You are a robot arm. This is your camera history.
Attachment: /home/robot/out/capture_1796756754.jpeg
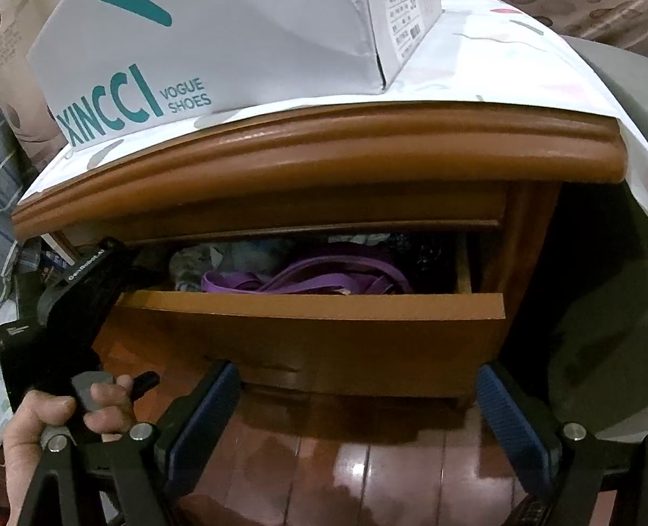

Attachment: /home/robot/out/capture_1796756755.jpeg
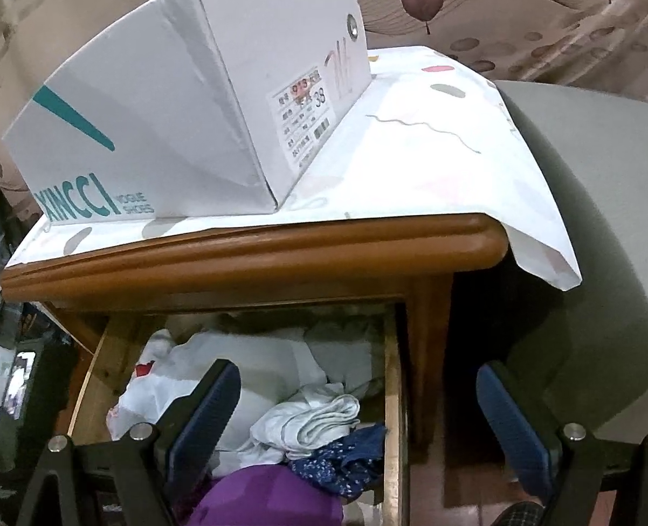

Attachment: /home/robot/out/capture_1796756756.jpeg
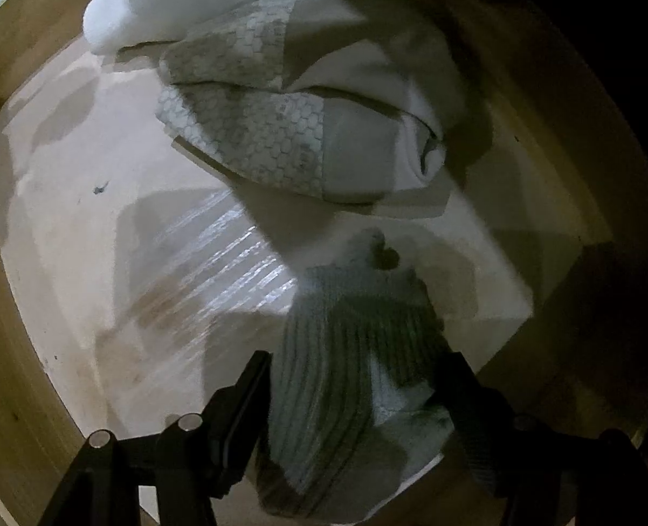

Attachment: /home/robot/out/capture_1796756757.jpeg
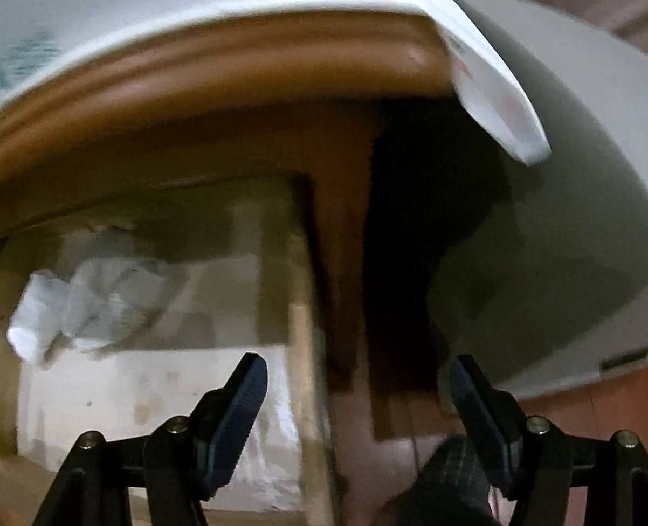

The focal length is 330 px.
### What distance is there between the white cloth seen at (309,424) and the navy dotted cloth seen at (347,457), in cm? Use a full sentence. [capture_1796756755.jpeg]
The actual distance between the white cloth seen at (309,424) and the navy dotted cloth seen at (347,457) is close to 3.7 cm.

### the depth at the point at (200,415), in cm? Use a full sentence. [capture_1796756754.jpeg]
The distance from the camera to the point at (200,415) is 8.3 cm.

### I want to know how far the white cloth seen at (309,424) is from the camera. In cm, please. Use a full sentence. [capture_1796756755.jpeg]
The depth of the white cloth seen at (309,424) is 21.8 cm.

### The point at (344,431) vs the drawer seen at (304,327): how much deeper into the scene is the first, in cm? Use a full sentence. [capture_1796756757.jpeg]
Behind the drawer seen at (304,327), at a greater camera distance, sits the point at (344,431), by 25.0 cm.

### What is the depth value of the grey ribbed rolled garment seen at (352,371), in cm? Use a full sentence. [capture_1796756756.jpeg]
Measured from the camera, the grey ribbed rolled garment seen at (352,371) is 9.1 cm away.

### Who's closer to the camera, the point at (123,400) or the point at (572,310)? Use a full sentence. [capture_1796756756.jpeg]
Out of the point at (123,400) and the point at (572,310), closest to the camera is the point at (123,400).

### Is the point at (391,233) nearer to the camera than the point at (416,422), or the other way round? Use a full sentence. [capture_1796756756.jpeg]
Looking at the point at (416,422) and the point at (391,233), what sits nearer the lens is the point at (416,422).

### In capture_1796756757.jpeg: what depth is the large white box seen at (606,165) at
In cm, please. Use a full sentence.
The large white box seen at (606,165) sits 9.5 cm from the camera.

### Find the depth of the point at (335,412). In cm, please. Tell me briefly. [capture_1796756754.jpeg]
The depth of the point at (335,412) is 49.5 cm.

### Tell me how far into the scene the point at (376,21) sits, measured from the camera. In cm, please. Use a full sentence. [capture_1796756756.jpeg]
Relative to the camera, the point at (376,21) sits at a depth of 9.6 cm.

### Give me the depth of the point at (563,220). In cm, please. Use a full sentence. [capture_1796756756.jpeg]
Looking through the camera, the point at (563,220) is about 14.1 cm away.

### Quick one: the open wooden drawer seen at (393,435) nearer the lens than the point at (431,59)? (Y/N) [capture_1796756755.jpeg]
Y

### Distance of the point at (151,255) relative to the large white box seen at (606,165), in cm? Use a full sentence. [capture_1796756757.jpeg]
A string stretched from the large white box seen at (606,165) to the point at (151,255) would measure 32.2 cm.

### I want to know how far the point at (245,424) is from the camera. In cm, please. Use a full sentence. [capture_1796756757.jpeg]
From where the picture was taken, the point at (245,424) is about 9.1 cm away.

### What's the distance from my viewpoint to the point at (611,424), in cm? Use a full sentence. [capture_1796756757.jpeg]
Judging by eye, the point at (611,424) is 38.0 cm from the camera.

